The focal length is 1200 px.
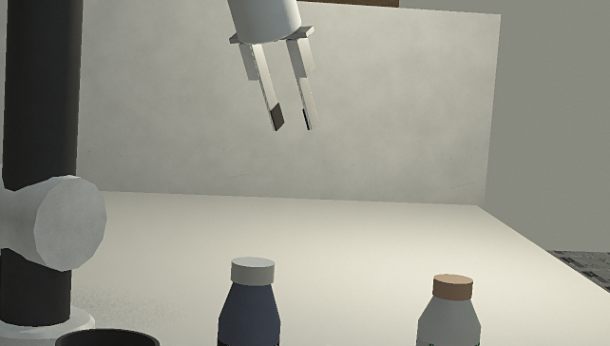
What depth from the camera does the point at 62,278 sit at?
0.994 m

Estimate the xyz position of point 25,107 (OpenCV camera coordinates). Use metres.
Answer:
(-0.223, -0.052, 0.959)

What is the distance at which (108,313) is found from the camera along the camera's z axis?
1.164 m

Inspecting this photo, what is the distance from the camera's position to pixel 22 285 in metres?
0.981

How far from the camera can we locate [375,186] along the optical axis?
1861mm

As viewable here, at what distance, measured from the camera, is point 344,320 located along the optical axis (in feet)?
3.909

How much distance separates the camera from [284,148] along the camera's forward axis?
1830 mm

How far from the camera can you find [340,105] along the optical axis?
6.010 ft

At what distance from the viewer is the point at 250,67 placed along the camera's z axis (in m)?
1.234

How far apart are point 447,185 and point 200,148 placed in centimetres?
39.2

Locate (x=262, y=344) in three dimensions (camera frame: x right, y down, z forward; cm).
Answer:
(-2.9, 11.7, 81.9)

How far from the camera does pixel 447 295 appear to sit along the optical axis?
0.898 meters

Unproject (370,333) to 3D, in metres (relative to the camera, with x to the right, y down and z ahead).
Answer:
(0.063, 0.154, 1.155)

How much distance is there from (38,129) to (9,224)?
3.13 inches

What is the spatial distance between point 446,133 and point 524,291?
0.542 metres
